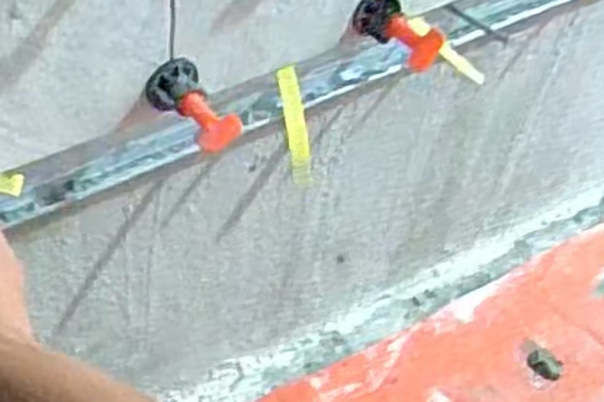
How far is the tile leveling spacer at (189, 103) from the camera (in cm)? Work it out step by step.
Endpoints: (156, 68), (232, 143)
True size ≈ 5.9 cm
Size in the image = √((232 − 156)² + (143 − 68)²) = 107 px
Focal length ≈ 890 px
Depth = focal length × true size / size in the image = 890 × 5.9 / 107 = 49.1 cm
